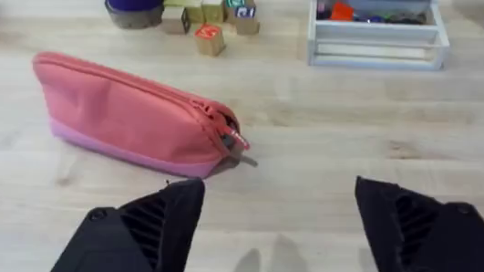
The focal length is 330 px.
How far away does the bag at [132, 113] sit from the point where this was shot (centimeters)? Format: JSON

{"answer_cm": 32.7}

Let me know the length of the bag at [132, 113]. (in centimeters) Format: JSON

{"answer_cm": 22.1}

